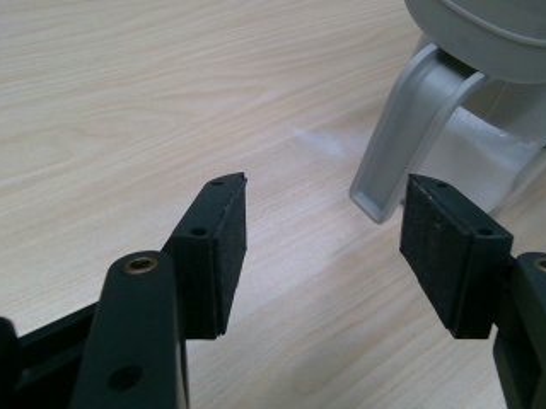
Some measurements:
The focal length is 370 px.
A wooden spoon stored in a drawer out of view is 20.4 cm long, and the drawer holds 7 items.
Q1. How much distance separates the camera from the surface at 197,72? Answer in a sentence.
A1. The surface at 197,72 sits about 26 centimetres away.

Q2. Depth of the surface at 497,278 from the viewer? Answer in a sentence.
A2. It's about 8 centimetres away.

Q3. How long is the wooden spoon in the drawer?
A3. 20.4 cm

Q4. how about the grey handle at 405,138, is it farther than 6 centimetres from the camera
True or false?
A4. True

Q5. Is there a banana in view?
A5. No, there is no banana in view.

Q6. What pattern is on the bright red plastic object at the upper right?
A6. The plastic object at the upper right is grey, not bright red, and it looks plain.

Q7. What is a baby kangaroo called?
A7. A joey

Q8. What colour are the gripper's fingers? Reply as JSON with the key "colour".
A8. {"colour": "black"}

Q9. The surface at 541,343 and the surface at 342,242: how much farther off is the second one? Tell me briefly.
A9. 12 centimetres farther.

